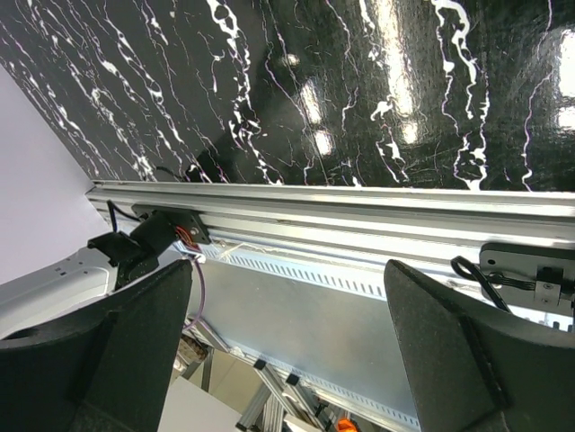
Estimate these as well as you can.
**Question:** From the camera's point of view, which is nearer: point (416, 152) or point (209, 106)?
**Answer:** point (416, 152)

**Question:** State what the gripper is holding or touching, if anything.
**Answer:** The gripper isn't holding anything.

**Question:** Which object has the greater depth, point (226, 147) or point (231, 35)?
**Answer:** point (226, 147)

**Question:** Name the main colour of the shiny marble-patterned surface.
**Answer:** black with white veins

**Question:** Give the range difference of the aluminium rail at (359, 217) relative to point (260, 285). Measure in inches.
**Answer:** -9.4

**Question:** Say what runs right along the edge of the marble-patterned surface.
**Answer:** a metal rail

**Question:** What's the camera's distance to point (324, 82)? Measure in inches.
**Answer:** 11.6

